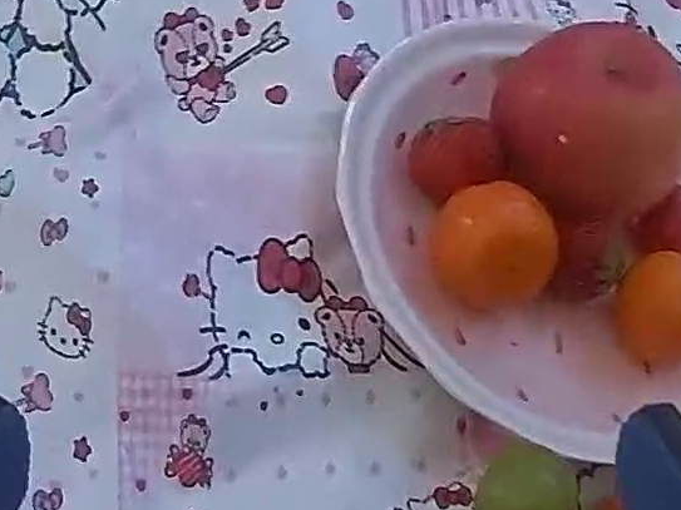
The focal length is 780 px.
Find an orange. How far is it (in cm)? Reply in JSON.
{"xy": [492, 243], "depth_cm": 25.1}
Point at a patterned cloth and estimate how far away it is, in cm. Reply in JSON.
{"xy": [33, 39], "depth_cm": 27.1}
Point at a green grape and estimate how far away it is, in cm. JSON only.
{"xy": [527, 498], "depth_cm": 20.0}
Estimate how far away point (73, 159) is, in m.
0.25
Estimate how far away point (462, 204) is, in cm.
25.9
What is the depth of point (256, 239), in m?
0.26
